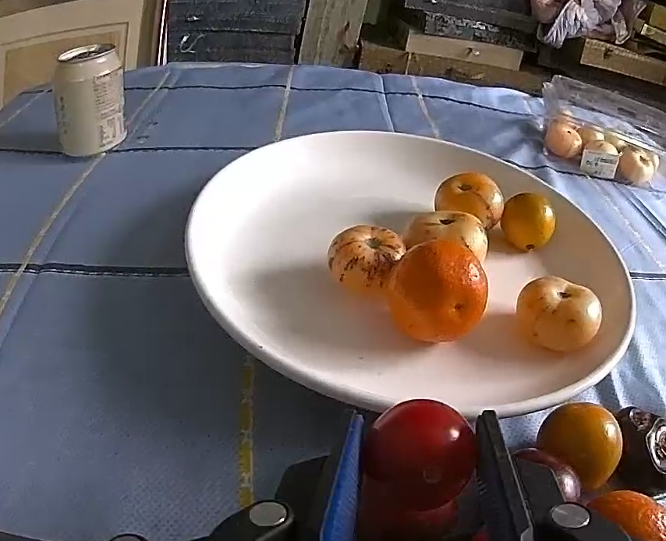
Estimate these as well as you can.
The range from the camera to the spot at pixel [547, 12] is 43.1in.
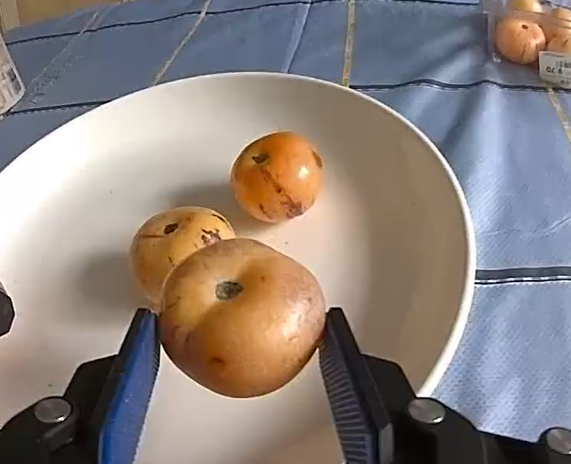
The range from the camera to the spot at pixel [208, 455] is 6.1in.
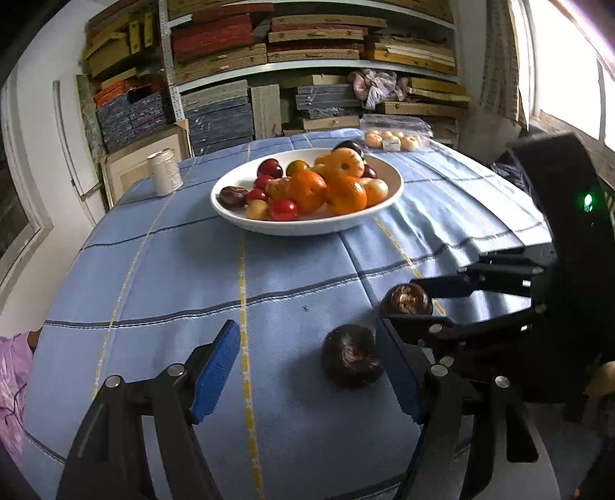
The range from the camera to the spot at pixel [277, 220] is 9.6in.
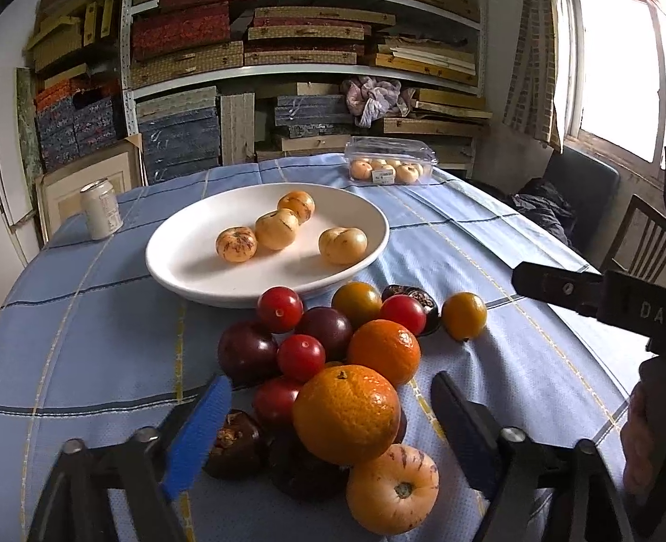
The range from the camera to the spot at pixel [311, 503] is 4.5in.
